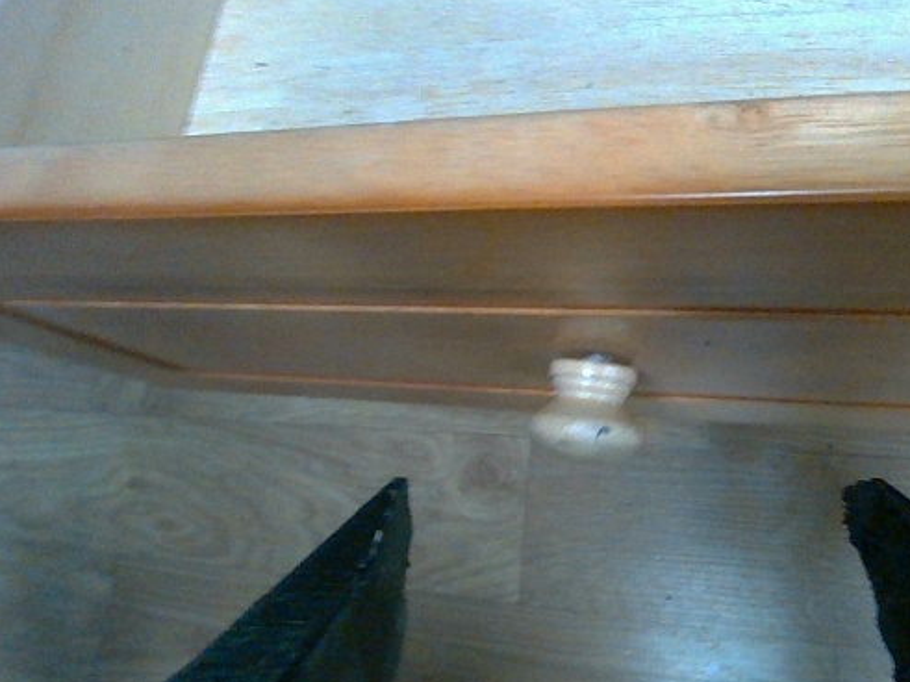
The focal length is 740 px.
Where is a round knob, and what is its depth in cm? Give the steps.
Pixel: (584, 423)
Edge pixels: (586, 358), (586, 458)
Size in pixels = 458 - 358 = 100 px
Actual size ≈ 2.1 cm
Distance from the camera = focal length * actual size / size in pixels = 740 * 2.1 / 100 = 15.5 cm
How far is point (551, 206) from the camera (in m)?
0.09
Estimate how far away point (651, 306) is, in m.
0.12
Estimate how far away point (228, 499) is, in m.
0.56
